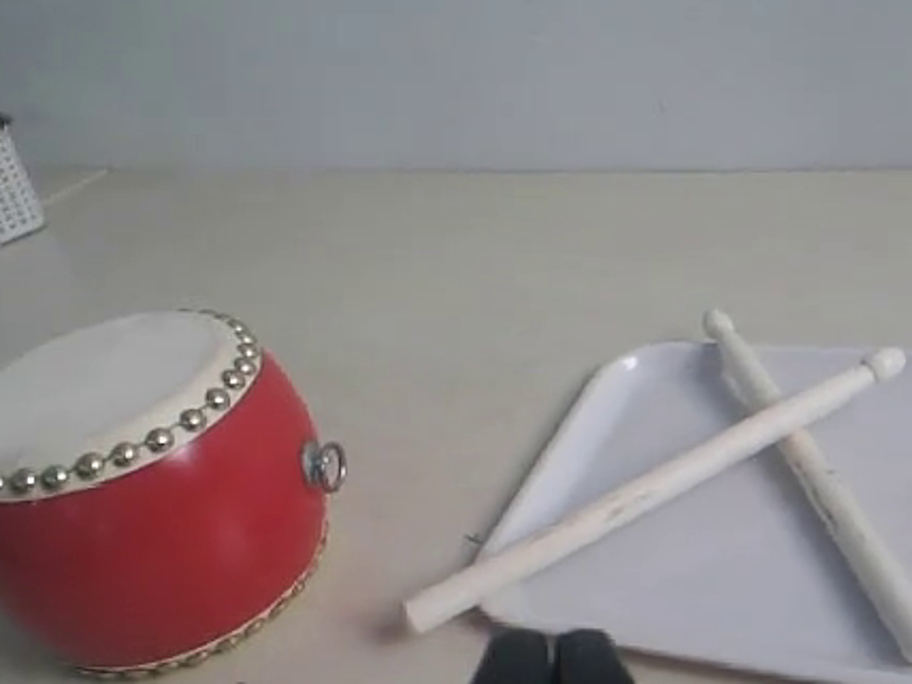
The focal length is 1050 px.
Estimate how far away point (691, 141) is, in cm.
71.7
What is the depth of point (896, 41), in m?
0.616
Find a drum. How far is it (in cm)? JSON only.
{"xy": [137, 478], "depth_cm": 36.4}
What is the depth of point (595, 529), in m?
0.410
